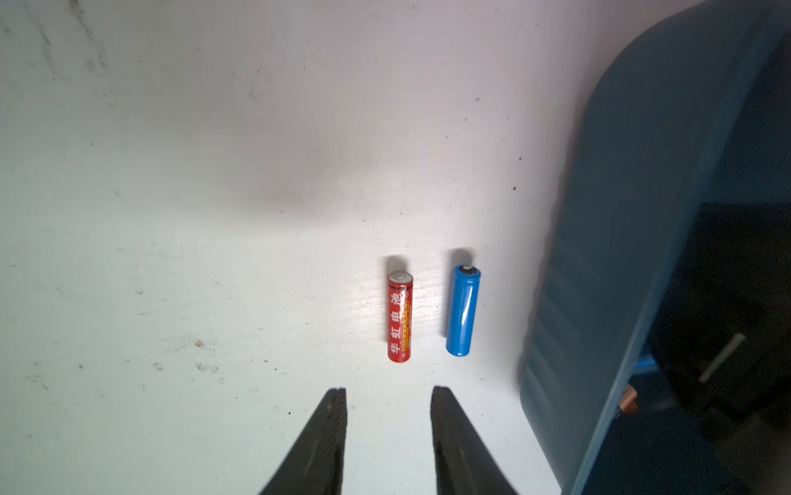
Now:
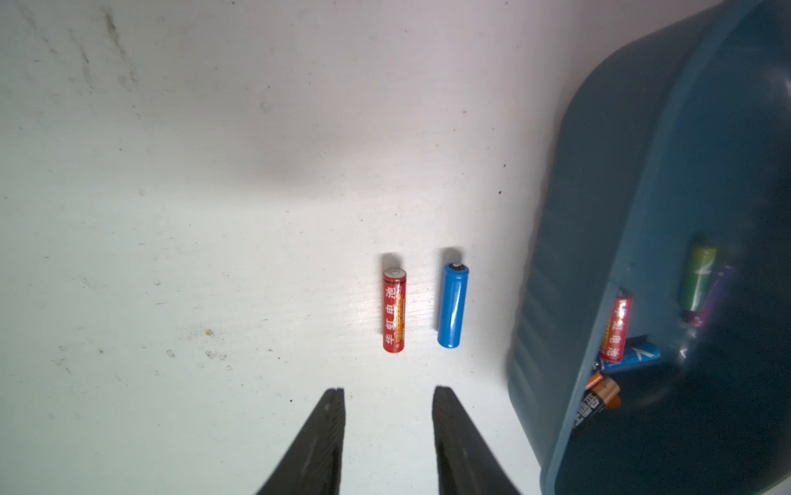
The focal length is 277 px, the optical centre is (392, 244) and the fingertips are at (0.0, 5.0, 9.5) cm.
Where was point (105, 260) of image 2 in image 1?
[80, 267]
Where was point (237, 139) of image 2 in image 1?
[224, 133]
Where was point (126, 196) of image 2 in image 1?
[101, 196]
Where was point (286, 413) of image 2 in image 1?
[285, 426]
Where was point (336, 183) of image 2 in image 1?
[335, 180]
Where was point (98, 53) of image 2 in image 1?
[60, 32]
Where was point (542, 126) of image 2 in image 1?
[562, 115]
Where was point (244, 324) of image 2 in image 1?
[236, 334]
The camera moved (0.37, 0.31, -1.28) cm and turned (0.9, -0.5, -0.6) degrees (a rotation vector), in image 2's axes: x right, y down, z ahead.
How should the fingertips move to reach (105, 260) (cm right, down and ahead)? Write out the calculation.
Same point in image 1: (80, 267)
Lens distortion: small
Corrected for the turn = (80, 267) rotated by (-0.9, 0.5, 0.6) degrees = (85, 268)
Shift in x = 85 - 105 = -20 px
Pixels from centre = 85 - 392 = -307 px
Depth = (focal length · move right - pixels from centre · move ahead) / shift = (277 · 0.37 - (-307) · (-1.28)) / (-20) = (102.49 - 392.96) / (-20) = -290.47 / (-20) = 14.5 cm
Right of the camera = (x - centre x) · depth / focal length = (105 - 392) · 14.5 / 277 = -15.0 cm
Down from the camera = (y - centre y) · depth / focal length = (260 - 244) · 14.5 / 277 = 0.8 cm
Offset = (right, down, depth) - fingertips = (-15.0, 0.8, 14.5) - (0.0, 5.0, 9.5) = (-15.0, -4.2, 5.0) cm
If I closed now, would that point be between the fingertips? no
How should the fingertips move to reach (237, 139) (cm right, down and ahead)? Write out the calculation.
Same point in image 1: (224, 133)
Lens distortion: small
Corrected for the turn = (224, 133) rotated by (-0.9, 0.5, 0.6) degrees = (229, 137)
Shift in x = 229 - 237 = -8 px, too small to triangulate
Depth ≈ 12.9 cm
Right of the camera ≈ -7.2 cm
Down from the camera ≈ -4.6 cm
Offset = (right, down, depth) - fingertips = (-7.2, -4.6, 12.9) - (0.0, 5.0, 9.5) = (-7.2, -9.6, 3.4) cm
If I closed now, would that point be between the fingertips? no
